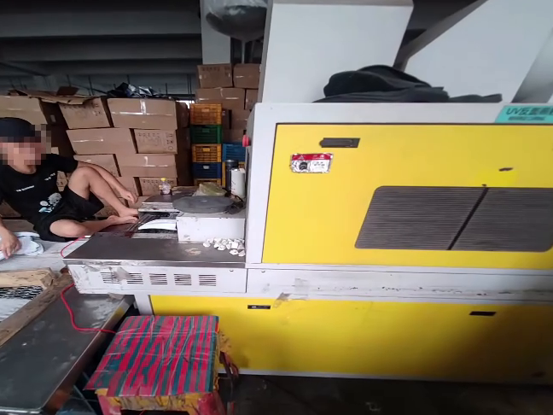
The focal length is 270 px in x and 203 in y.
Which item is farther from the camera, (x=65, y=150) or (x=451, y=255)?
(x=65, y=150)

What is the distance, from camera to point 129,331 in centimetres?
72.7

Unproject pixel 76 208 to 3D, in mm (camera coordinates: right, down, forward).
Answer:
(-1229, -5, 1495)

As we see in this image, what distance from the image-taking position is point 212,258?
854 millimetres

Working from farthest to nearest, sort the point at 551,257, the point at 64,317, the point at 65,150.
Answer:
the point at 65,150, the point at 551,257, the point at 64,317

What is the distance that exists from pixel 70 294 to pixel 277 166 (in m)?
1.001

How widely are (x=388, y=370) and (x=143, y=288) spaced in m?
1.244

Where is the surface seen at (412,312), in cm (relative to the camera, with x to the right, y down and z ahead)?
(49.8, 51.4, 102.8)

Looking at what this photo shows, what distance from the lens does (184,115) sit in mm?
3283

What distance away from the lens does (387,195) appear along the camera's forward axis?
2.597ft

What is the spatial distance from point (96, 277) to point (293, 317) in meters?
0.760

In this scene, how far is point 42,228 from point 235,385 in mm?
1554

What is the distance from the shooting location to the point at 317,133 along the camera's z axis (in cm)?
69.3

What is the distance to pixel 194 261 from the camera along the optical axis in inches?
33.07

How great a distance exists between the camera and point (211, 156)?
3.683m

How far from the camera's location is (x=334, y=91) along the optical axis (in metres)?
0.824

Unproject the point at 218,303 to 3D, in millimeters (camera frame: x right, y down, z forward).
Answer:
(-212, 469, 919)

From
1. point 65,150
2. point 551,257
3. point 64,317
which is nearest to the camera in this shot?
point 64,317

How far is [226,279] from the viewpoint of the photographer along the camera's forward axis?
0.864 meters

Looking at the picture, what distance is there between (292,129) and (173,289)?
0.746 meters

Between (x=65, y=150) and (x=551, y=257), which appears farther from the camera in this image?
(x=65, y=150)

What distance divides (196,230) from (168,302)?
14.79 inches
